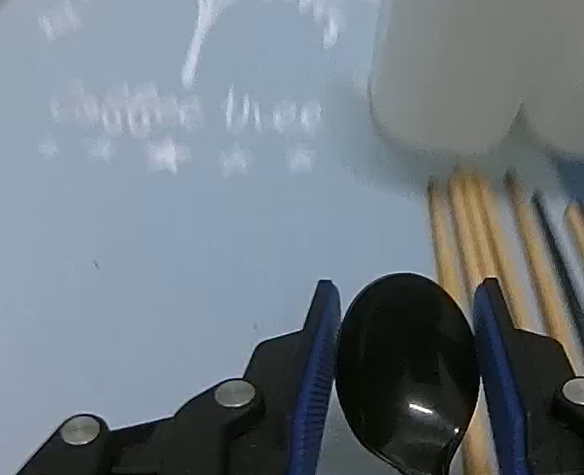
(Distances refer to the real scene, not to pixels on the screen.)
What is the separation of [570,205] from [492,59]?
0.250ft

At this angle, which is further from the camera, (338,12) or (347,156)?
(338,12)

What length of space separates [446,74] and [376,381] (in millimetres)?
128

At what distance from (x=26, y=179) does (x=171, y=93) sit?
79 mm

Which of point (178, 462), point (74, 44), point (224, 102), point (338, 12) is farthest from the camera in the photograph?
point (338, 12)

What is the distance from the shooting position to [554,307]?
0.173 meters

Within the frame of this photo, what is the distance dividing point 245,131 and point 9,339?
129 mm

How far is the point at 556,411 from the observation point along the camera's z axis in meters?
0.075

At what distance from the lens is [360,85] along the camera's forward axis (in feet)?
0.803

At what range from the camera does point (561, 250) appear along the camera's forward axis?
19.0 cm

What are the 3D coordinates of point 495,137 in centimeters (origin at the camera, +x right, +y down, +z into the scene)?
(9.1, -4.4, 21.9)

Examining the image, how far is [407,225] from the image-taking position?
0.647ft

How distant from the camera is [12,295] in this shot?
0.172m

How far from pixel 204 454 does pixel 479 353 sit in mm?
64

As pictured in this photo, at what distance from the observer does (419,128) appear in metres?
0.214

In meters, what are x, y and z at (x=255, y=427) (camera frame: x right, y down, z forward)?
(-0.007, 0.031, 0.083)

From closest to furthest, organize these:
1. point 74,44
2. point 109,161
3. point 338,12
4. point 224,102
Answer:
point 109,161, point 224,102, point 74,44, point 338,12

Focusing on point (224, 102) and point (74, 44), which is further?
point (74, 44)

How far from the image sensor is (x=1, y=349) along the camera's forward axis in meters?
0.160

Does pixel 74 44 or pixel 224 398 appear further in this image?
pixel 74 44

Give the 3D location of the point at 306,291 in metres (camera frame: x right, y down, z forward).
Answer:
(0.005, 0.019, 0.180)

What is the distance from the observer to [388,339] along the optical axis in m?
0.114

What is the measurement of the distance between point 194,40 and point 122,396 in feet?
0.595
